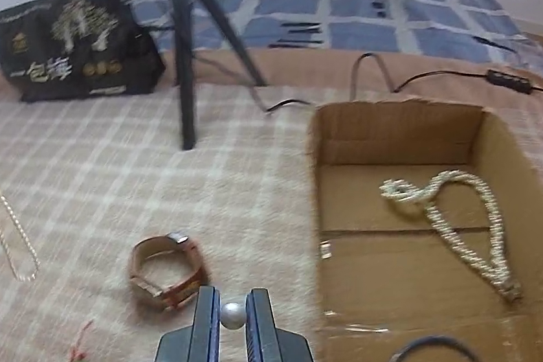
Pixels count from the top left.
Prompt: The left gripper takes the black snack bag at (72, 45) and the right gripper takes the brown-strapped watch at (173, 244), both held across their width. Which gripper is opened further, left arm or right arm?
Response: left arm

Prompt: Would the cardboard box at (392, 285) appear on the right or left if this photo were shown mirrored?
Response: left

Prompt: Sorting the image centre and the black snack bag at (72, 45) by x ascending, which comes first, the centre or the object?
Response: the object

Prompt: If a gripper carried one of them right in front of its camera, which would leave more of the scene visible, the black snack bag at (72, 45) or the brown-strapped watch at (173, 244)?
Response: the brown-strapped watch

